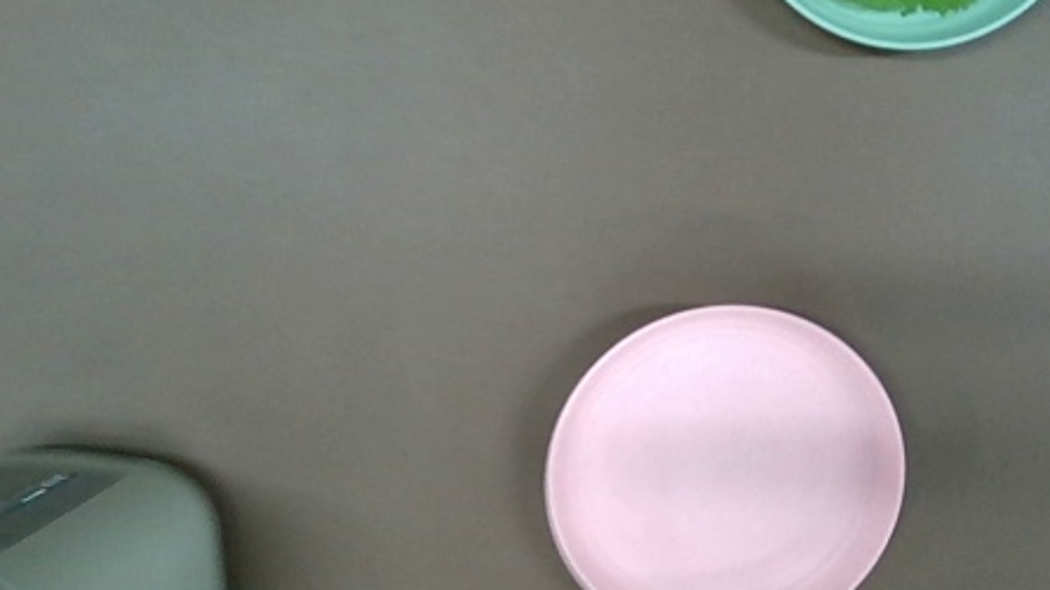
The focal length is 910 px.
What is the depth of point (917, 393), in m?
0.524
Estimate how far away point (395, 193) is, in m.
0.484
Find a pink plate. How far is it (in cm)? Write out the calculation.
Pixel: (724, 468)
Endpoints: (546, 475), (903, 475)
Size in the image = 903 − 546 = 357 px
True size ≈ 20.0 cm
Depth = focal length × true size / size in the image = 910 × 20.0 / 357 = 51.0 cm
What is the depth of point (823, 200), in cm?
49.8
